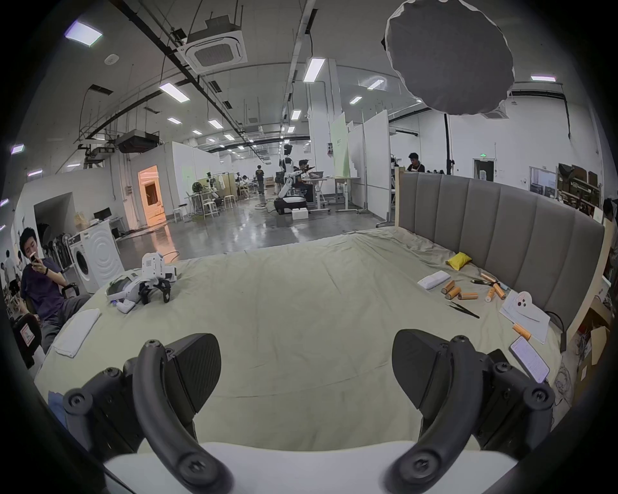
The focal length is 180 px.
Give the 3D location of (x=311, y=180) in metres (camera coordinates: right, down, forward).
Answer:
(0.037, -1.444, 3.789)

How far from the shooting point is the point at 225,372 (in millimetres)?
313

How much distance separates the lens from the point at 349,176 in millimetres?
3482

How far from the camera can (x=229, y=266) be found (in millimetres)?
797

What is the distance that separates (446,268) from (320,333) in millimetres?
553

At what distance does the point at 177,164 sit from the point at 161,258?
660.1 centimetres

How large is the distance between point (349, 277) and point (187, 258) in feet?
7.776

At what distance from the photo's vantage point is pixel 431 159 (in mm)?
5553

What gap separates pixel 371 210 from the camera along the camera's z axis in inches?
126.91

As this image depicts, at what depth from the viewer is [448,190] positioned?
2.115ft

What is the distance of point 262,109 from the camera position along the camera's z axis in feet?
18.445

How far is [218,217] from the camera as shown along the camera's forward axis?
4.565 meters

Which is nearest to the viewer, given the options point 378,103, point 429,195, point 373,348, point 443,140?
point 373,348

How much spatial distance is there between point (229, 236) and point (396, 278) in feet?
9.636

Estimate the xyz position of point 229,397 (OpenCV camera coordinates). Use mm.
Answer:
(-158, 295, 258)

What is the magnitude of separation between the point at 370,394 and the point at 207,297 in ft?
1.935

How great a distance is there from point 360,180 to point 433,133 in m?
4.929

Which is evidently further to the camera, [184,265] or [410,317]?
[184,265]

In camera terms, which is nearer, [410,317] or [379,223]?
[410,317]

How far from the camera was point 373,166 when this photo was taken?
280.6cm

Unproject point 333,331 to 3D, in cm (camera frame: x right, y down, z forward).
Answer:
(6.1, 20.7, 41.9)

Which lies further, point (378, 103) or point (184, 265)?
point (378, 103)

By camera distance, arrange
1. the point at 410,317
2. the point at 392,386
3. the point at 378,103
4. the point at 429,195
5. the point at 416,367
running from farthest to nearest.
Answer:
the point at 378,103 > the point at 429,195 > the point at 410,317 > the point at 392,386 > the point at 416,367
